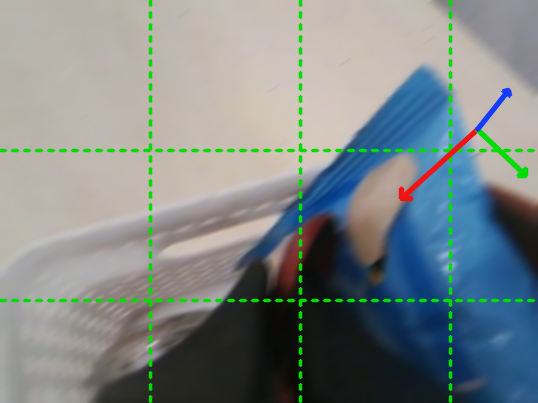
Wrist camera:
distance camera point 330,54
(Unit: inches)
10
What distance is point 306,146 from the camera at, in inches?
9
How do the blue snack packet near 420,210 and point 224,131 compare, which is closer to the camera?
blue snack packet near 420,210
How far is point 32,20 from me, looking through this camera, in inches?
11
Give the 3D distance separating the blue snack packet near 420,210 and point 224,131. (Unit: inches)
6
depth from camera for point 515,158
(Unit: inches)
9
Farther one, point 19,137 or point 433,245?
point 19,137
